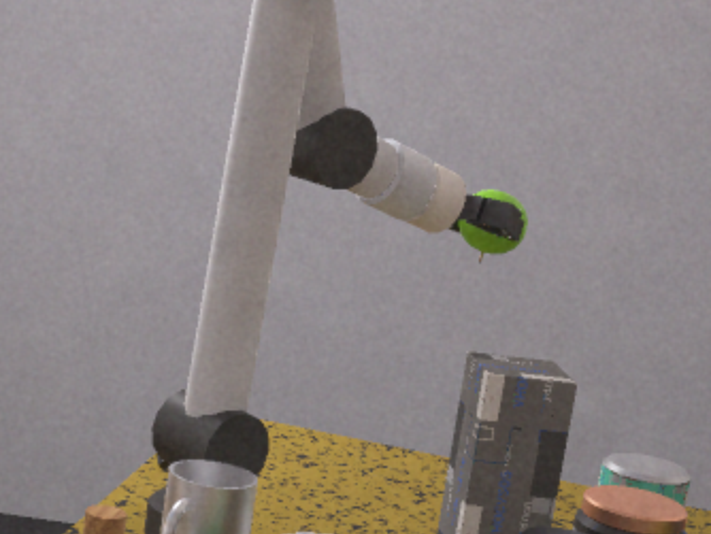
Looking at the spot at [399, 462] and the mug near [205, 520], the one further back is the spot at [399, 462].
The camera's distance to the spot at [307, 58] comes out to 1.54m.
The spot at [622, 501] appears at a camera distance of 1.55m.
The spot at [473, 413] has a depth from the camera of 1.47m.
